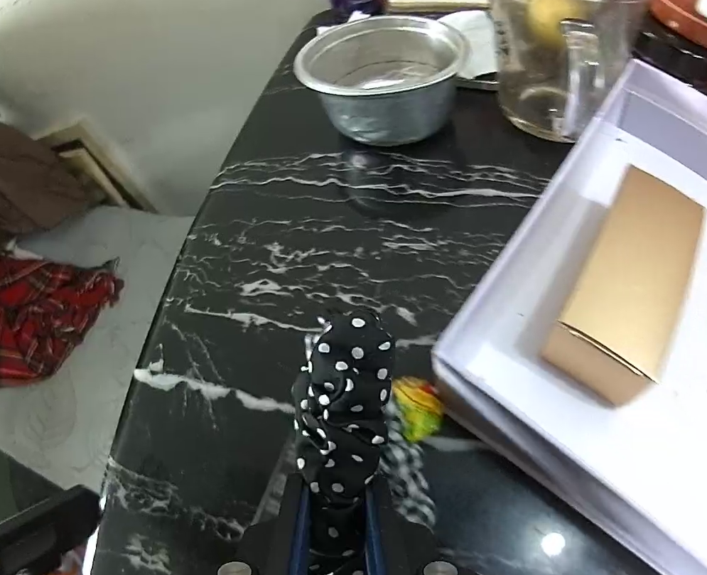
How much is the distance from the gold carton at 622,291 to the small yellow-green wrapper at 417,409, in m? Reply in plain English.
The Euclidean distance from the gold carton at 622,291 to the small yellow-green wrapper at 417,409 measures 0.091 metres.
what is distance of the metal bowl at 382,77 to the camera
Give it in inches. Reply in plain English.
In camera coordinates, the metal bowl at 382,77 has a depth of 11.0 inches.
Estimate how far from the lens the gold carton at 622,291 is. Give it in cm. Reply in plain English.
From where the picture was taken, the gold carton at 622,291 is about 14.4 centimetres away.
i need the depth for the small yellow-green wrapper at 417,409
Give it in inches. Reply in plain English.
From where the picture was taken, the small yellow-green wrapper at 417,409 is about 6.1 inches away.
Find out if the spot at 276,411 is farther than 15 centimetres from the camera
Yes.
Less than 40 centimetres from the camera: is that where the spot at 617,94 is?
Yes.
